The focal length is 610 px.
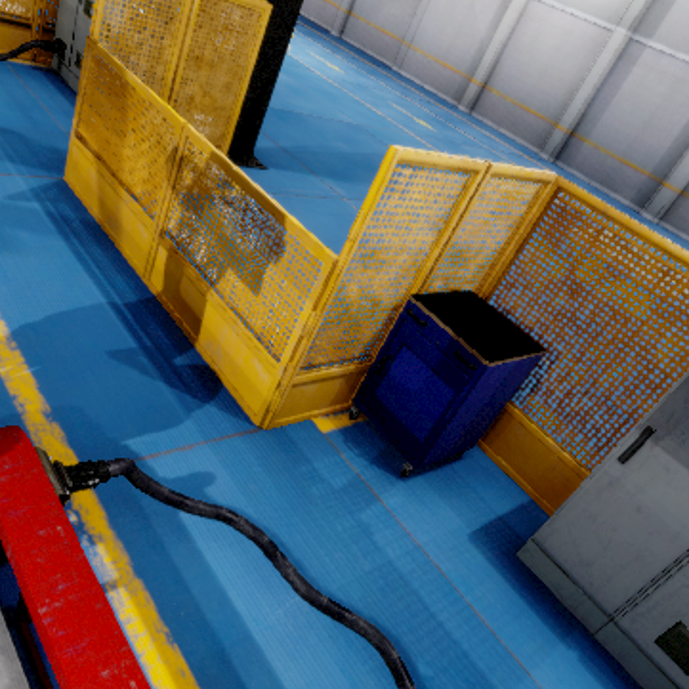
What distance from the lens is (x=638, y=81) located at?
19.7 metres

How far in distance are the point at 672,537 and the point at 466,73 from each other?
2268cm

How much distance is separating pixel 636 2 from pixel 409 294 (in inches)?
759

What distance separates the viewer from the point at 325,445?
4755mm

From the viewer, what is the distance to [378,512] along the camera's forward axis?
4407mm

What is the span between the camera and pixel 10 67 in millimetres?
8626

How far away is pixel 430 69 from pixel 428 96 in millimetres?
2053

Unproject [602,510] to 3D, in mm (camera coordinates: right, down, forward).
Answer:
(1669, 1105, 4176)

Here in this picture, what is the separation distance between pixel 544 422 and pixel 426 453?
120 cm

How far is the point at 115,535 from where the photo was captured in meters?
3.34

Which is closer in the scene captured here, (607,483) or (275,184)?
(607,483)

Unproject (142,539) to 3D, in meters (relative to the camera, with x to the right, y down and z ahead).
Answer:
(-1.18, 1.13, 3.39)

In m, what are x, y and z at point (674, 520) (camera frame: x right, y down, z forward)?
(1.97, 1.08, 3.89)

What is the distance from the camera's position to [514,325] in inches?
194

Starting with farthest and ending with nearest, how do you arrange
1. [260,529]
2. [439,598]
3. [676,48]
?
[676,48], [439,598], [260,529]

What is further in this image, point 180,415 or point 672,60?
point 672,60

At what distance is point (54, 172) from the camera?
259 inches

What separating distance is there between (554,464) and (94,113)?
17.7ft

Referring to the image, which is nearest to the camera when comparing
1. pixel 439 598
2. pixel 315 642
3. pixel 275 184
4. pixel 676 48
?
pixel 315 642

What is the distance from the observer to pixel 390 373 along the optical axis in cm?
483

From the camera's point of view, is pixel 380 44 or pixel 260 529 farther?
pixel 380 44

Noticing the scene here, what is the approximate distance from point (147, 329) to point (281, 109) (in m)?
9.26

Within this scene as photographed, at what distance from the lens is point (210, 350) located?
4952mm
